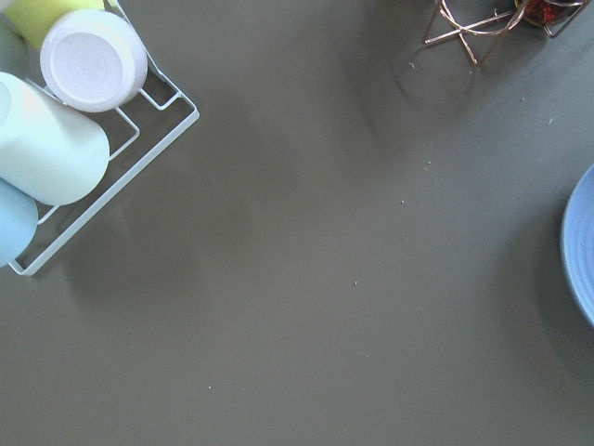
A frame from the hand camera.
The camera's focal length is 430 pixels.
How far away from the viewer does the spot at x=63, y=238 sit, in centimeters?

41.0

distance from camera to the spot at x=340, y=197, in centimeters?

42.1

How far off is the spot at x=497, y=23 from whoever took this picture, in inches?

18.0

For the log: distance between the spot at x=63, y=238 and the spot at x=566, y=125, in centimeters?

50.7

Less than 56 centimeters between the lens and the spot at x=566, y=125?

yep

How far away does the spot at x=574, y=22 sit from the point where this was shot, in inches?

18.0

